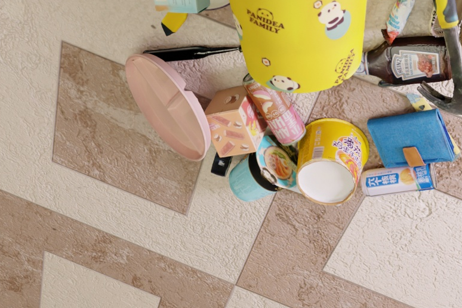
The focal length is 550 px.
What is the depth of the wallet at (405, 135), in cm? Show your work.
Edges: (375, 146), (449, 135)
True span across the line of sight ≈ 13.3 cm
Span in pixels = √((449 - 375)² + (146 - 135)²) = 75 px
Distance from the camera = focal length × true span / span in pixels = 550 × 13.3 / 75 = 97.5 cm
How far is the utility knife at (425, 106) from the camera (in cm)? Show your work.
Edges: (408, 93), (460, 154)
True span across the line of sight ≈ 14.2 cm
Span in pixels = √((460 - 408)² + (154 - 93)²) = 80 px
Distance from the camera = focal length × true span / span in pixels = 550 × 14.2 / 80 = 97.6 cm
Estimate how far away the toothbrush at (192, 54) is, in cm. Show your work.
Edges: (152, 55), (240, 47)
True span across the line of sight ≈ 16.1 cm
Span in pixels = √((240 - 152)² + (55 - 47)²) = 88 px
Distance from the camera = focal length × true span / span in pixels = 550 × 16.1 / 88 = 100.6 cm
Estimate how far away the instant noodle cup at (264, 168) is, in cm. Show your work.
Edges: (228, 178), (296, 166)
True span across the line of sight ≈ 13.6 cm
Span in pixels = √((296 - 228)² + (178 - 166)²) = 69 px
Distance from the camera = focal length × true span / span in pixels = 550 × 13.6 / 69 = 108.4 cm
